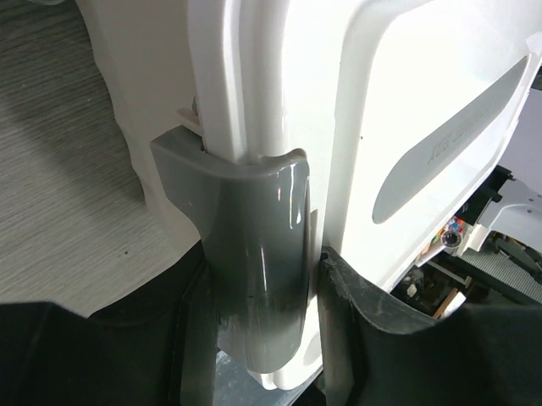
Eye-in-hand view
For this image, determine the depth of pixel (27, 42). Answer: Approx. 16.7 centimeters
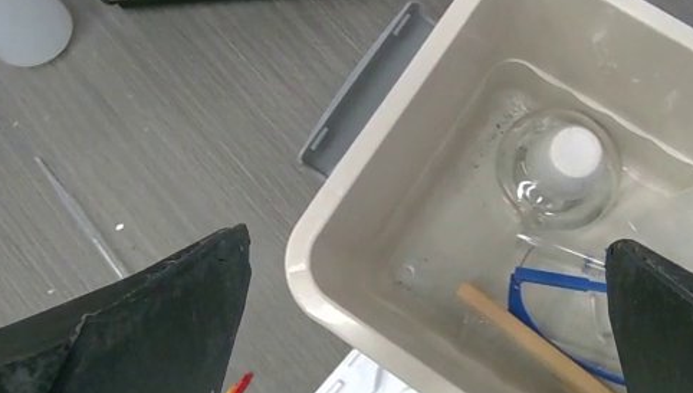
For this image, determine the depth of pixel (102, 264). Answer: Approx. 45.9 centimeters
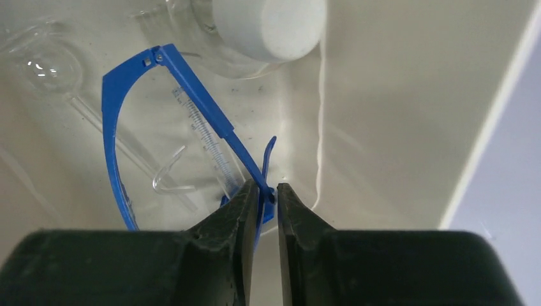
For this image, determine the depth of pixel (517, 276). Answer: Approx. 29.5 centimeters
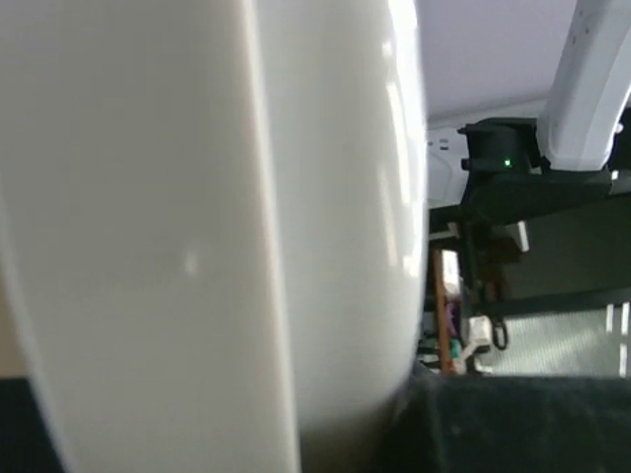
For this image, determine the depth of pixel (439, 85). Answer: Approx. 90.2 centimeters
